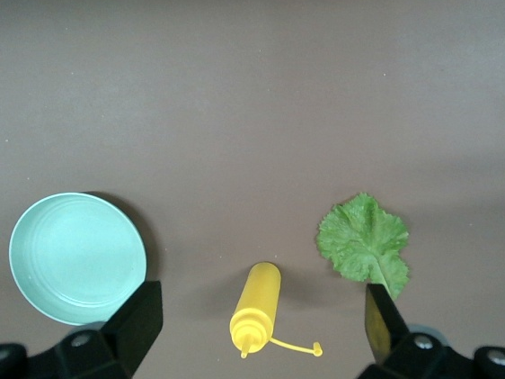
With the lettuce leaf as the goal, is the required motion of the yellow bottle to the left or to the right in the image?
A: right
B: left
A

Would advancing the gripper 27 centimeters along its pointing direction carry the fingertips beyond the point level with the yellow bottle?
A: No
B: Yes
B

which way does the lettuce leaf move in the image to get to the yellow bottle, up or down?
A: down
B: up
A

